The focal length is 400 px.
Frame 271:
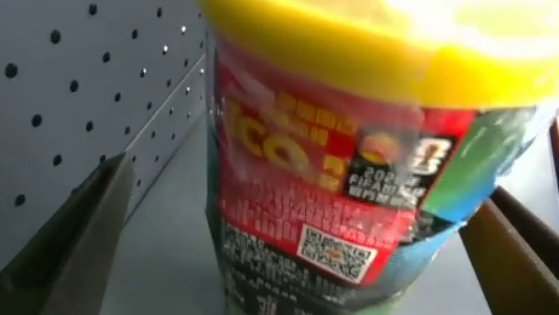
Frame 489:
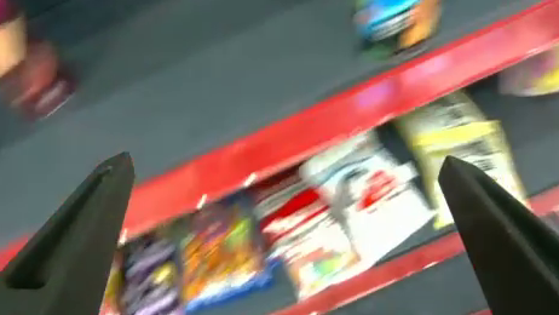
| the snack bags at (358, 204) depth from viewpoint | 0.667 m. |
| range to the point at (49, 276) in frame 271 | 0.077 m. |
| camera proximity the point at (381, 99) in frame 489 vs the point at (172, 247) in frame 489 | The point at (381, 99) in frame 489. |
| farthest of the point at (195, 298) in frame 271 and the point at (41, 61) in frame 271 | The point at (195, 298) in frame 271. |
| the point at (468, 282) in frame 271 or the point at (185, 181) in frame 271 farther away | The point at (185, 181) in frame 271. |
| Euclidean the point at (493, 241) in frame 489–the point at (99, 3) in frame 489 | 0.530 m. |
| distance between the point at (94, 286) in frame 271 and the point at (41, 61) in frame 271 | 0.108 m. |
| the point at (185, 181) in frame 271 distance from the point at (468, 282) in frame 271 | 0.196 m. |
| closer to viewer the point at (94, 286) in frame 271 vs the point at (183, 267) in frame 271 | The point at (94, 286) in frame 271. |
